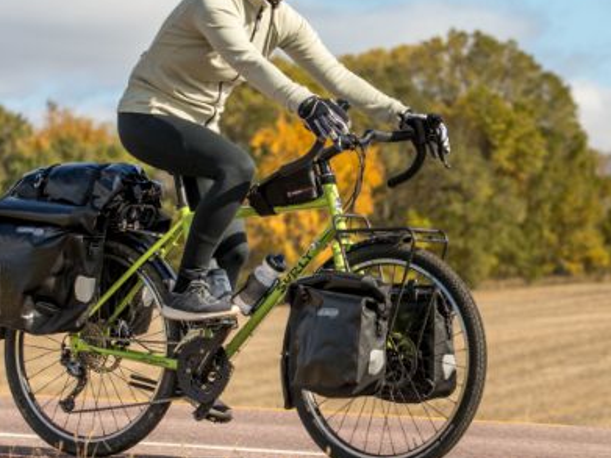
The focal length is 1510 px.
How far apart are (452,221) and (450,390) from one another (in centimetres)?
5208

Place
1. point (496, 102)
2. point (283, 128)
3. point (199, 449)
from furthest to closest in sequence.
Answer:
point (496, 102) → point (283, 128) → point (199, 449)

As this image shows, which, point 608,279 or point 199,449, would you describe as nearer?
point 199,449

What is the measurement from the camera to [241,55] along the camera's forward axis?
20.6 ft

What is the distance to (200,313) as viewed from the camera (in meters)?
6.46

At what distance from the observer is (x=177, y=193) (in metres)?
6.90

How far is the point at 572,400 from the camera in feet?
94.4

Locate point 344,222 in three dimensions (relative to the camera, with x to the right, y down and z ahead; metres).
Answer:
(0.16, -0.03, 6.30)

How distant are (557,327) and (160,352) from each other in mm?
37842

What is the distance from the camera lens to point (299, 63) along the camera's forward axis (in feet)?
22.7

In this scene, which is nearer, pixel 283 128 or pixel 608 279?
pixel 283 128

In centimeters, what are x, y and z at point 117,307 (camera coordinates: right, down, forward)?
(-87, 36, 703)

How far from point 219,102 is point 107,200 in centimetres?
70

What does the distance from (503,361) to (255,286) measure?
30205mm

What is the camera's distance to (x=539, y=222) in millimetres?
64574

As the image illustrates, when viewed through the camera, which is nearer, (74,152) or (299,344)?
(299,344)

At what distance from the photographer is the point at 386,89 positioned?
61.3m

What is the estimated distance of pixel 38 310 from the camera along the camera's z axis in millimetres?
6995

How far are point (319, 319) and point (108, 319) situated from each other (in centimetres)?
139

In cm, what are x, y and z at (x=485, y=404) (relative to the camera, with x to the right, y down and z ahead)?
(329, 320, 2754)

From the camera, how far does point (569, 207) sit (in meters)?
65.4

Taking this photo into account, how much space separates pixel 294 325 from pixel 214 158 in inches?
32.2

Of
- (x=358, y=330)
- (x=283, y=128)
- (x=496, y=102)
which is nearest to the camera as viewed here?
(x=358, y=330)
